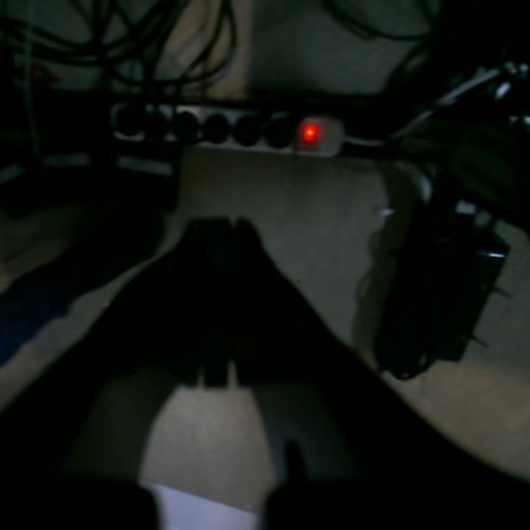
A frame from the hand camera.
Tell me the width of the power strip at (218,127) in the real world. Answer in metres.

About 0.05 metres

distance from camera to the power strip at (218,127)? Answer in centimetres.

About 51 centimetres

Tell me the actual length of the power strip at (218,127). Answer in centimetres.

About 30 centimetres

